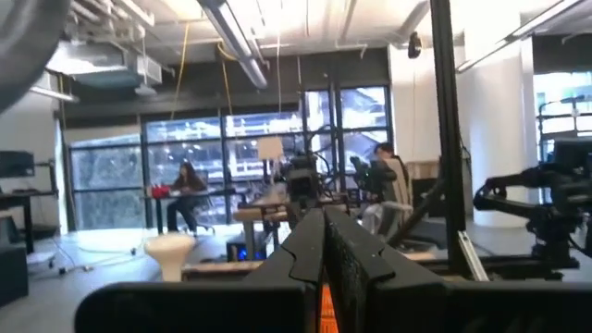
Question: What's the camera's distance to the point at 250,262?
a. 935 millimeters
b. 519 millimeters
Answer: a.

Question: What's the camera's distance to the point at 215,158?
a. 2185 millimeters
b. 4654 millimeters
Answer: b.

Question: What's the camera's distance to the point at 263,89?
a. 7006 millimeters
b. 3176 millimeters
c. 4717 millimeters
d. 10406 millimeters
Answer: c.

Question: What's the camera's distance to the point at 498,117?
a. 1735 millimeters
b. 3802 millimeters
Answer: b.

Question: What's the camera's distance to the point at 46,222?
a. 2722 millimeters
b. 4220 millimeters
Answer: b.

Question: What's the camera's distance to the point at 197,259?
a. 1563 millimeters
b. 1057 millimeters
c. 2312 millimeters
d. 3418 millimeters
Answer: d.

